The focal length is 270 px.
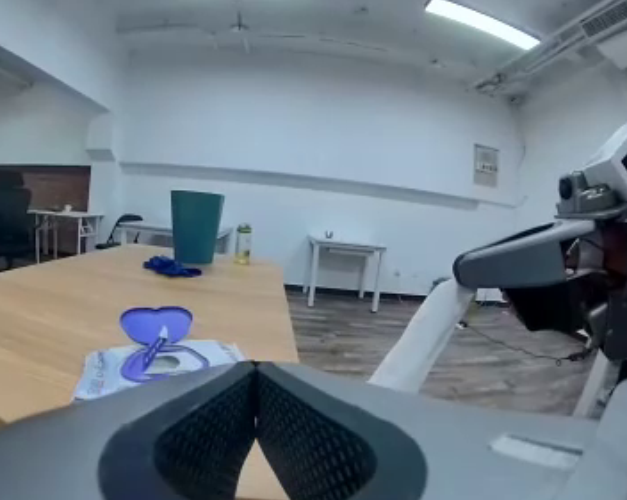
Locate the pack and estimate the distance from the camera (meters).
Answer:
[157, 358], 0.290 meters

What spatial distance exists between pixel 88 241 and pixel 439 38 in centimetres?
506.2

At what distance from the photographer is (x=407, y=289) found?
11.646 feet

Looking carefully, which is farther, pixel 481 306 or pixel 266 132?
pixel 481 306

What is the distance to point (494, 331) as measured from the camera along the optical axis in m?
2.677

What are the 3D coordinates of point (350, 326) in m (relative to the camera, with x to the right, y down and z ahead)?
(0.345, 0.701, 2.474)

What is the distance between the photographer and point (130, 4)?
1.878 meters

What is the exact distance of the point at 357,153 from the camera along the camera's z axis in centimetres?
318.7

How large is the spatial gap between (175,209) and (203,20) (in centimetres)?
297.8

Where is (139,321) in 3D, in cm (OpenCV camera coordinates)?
(-25.0, 11.1, 33.7)

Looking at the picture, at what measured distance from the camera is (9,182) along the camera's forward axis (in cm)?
151.8

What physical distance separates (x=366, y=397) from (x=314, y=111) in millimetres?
3422

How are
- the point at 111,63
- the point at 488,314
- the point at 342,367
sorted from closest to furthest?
the point at 342,367 < the point at 111,63 < the point at 488,314

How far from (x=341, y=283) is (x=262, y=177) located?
1.629 metres

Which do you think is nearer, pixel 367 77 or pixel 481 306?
pixel 367 77

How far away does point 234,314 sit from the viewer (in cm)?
56.2

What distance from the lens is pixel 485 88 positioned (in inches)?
127.71

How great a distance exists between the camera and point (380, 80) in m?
3.098
